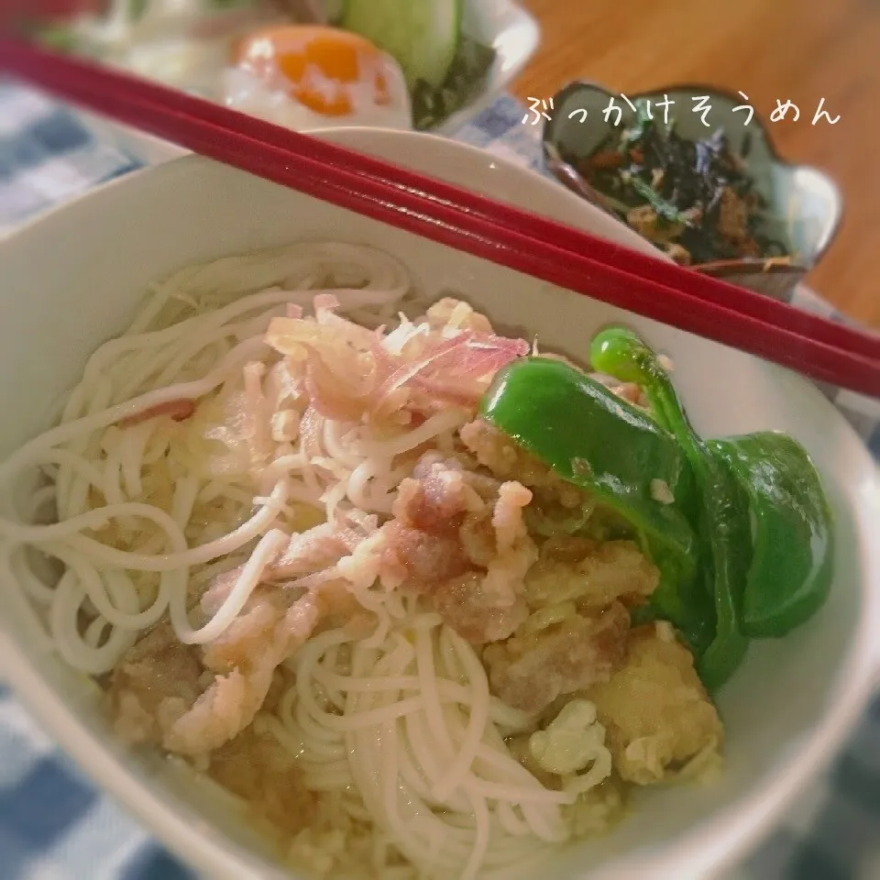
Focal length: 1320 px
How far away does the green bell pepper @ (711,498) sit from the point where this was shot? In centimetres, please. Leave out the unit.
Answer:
24.1
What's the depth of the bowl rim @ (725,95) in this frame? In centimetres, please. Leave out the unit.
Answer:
39.4
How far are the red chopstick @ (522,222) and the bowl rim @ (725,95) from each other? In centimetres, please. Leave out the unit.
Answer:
15.8
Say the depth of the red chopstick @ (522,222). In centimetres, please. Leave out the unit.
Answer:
26.5
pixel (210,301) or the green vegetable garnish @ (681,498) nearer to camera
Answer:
green vegetable garnish @ (681,498)
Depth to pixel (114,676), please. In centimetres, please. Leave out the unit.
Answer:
23.7
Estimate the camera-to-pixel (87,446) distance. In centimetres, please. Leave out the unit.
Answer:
25.9
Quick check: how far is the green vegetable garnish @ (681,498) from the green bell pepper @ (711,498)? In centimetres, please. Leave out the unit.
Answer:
0.5
